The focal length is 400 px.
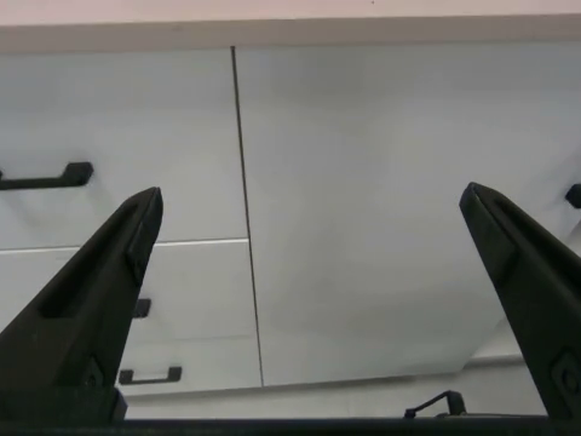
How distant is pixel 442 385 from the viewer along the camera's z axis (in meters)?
0.830

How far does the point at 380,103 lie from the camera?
1.040 ft

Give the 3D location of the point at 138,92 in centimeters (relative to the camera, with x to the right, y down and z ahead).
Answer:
(-11.3, -9.4, 29.6)

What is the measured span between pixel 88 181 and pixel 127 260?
280mm

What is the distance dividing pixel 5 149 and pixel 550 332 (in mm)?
391

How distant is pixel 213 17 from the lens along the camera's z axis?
0.248 metres

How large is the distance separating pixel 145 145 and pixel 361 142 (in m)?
0.183

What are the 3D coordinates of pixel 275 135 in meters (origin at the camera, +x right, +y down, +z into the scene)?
(-0.012, -0.069, 0.330)

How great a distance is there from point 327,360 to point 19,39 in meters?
0.593

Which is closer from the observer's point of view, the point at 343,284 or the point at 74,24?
the point at 74,24

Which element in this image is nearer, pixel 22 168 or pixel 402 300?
pixel 22 168

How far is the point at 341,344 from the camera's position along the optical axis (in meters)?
0.624

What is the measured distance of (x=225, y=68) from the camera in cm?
28.5

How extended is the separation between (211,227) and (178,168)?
78mm

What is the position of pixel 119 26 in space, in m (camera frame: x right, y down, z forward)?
(-0.107, -0.120, 0.248)

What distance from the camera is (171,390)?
0.713 m

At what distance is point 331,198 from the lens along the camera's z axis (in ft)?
1.278

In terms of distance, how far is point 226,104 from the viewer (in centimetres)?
30.7

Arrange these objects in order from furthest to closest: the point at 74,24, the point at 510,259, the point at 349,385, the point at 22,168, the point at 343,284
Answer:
1. the point at 349,385
2. the point at 343,284
3. the point at 22,168
4. the point at 74,24
5. the point at 510,259

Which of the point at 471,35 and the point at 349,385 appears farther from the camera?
the point at 349,385

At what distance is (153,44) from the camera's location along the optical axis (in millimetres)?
260

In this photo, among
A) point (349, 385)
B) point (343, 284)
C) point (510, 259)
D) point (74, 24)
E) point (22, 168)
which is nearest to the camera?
point (510, 259)

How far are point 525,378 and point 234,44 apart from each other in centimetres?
91.8
